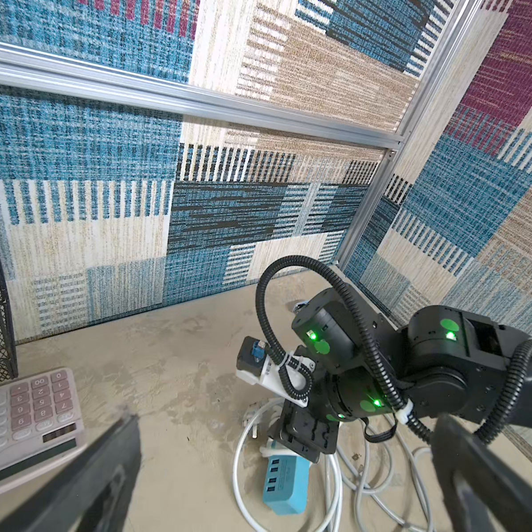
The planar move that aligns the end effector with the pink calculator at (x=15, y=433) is thirty-three centimetres to the left and twenty-five centimetres down.
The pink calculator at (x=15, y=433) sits thirty-six centimetres from the camera.
